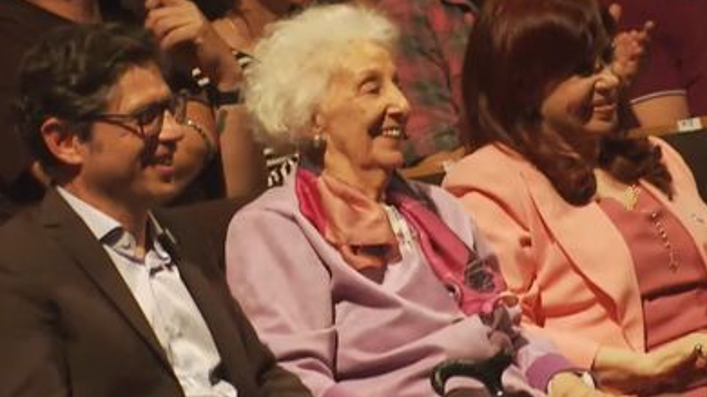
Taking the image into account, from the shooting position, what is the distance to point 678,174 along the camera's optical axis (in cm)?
1076

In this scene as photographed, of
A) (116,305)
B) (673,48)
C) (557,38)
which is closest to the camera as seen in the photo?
(116,305)

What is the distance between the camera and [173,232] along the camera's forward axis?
9274 mm

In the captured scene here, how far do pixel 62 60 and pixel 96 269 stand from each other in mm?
423

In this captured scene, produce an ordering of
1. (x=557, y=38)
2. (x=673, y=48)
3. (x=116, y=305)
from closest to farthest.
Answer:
(x=116, y=305) → (x=557, y=38) → (x=673, y=48)

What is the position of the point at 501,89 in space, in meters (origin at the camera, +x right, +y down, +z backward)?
(0.27, -0.20, -10.34)

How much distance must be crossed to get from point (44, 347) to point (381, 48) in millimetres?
1671

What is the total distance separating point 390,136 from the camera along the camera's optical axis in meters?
9.86

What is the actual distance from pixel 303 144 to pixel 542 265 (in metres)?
0.59

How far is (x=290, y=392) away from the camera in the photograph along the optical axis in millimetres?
9088

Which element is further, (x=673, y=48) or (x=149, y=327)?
(x=673, y=48)

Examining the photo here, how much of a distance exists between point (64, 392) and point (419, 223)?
1.51 m

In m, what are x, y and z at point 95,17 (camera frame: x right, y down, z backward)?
(-0.51, -0.36, -11.18)

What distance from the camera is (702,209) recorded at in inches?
420

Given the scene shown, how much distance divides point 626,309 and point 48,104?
1.59 metres

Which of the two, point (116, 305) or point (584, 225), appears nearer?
point (116, 305)

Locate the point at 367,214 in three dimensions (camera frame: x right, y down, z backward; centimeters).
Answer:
(2, 3, -969)

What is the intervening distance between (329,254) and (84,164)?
687 millimetres

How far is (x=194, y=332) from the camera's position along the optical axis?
9.07m

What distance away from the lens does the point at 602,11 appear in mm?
10545

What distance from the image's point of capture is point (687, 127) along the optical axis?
1140 centimetres

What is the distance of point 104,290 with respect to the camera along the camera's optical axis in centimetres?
873
